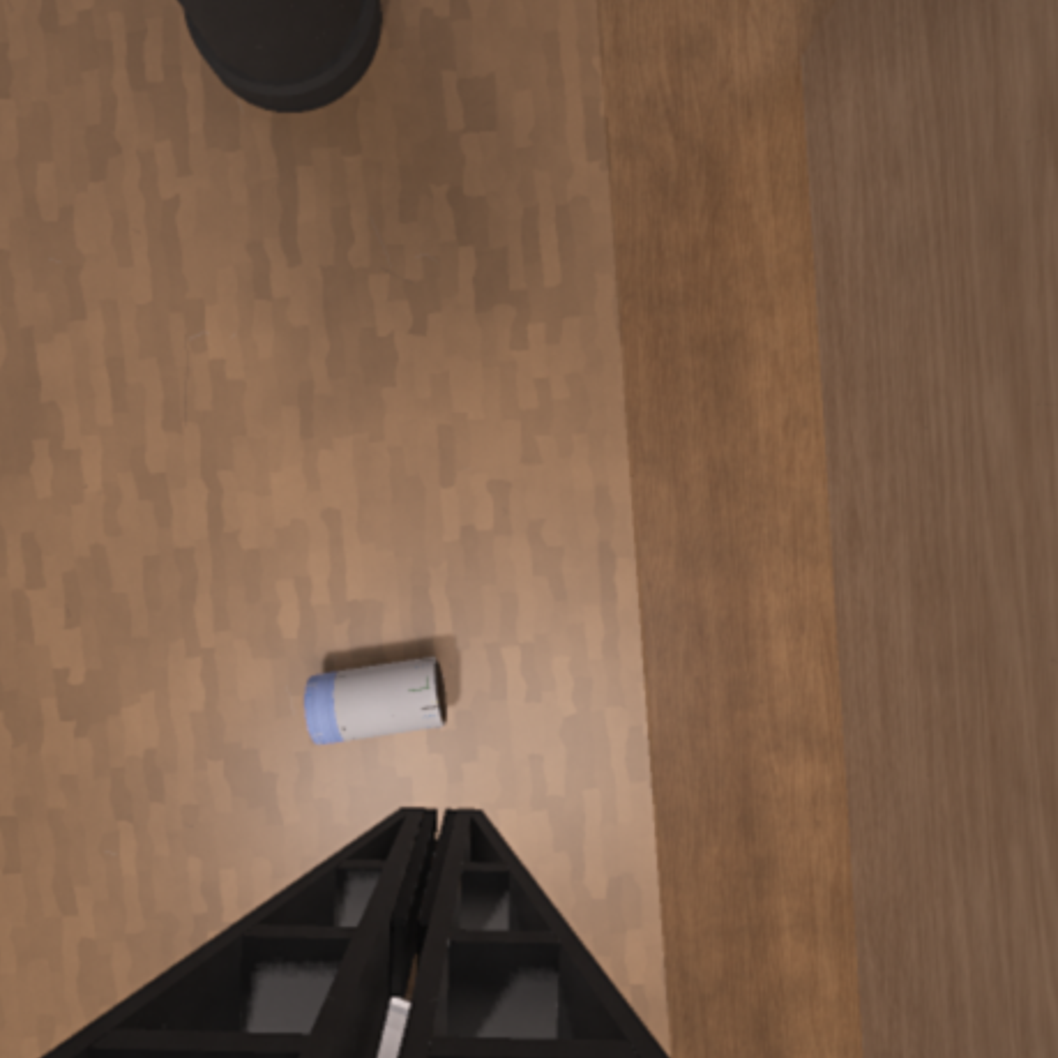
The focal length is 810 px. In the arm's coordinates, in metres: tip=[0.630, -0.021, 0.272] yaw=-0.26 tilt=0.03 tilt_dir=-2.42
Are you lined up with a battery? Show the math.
Battery: at (376, 701)
Where the gripper would land: (504, 601)
Gap right in the picture ~ -0.056 m
Gap up in the picture ~ -0.044 m
Picture right, in the arm's axes = (cos(yaw), sin(yaw)) = (cos(-0.26), sin(-0.26)) = (0.966, -0.257)
Picture up, in the arm's axes = (-sin(yaw), cos(yaw)) = (0.257, 0.966)
Move = gap right * picture right + gap up * picture up = -0.056 * (0.966, -0.257) + (-0.044) * (0.257, 0.966) = (-0.065, -0.028) m
New position = tip + move = (0.630, -0.021) + (-0.065, -0.028) = (0.565, -0.049) m
Distance to move = sqrt((-0.065)**2 + (-0.028)**2) = 0.071 m
Lined up (within 0.02 m)? 0.071 >= 0.02, so no
